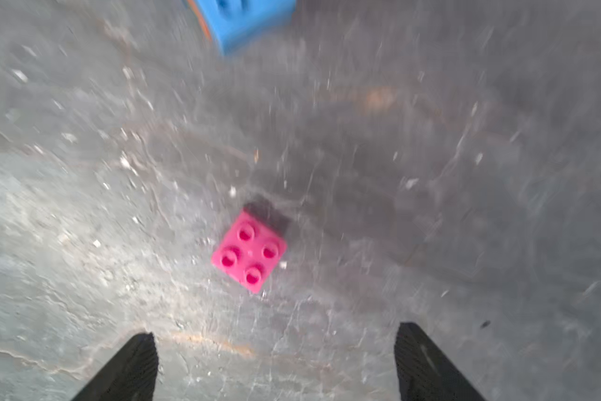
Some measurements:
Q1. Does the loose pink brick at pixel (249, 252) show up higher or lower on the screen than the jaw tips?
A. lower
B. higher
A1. B. higher

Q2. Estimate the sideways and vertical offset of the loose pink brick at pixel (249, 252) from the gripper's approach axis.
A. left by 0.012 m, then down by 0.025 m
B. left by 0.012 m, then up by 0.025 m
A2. A. left by 0.012 m, then down by 0.025 m

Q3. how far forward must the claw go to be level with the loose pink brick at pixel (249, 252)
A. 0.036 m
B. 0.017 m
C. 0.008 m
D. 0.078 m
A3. D. 0.078 m

